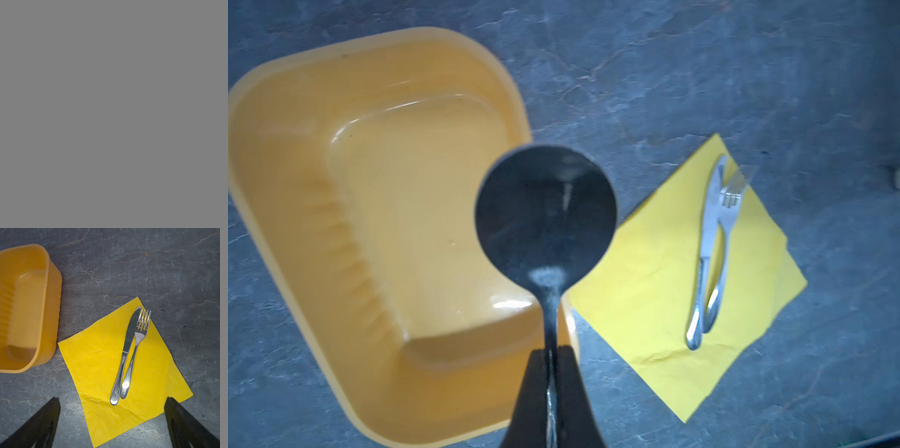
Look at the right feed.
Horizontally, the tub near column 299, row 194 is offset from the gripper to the left.
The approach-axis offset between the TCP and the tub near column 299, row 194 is 4 inches.
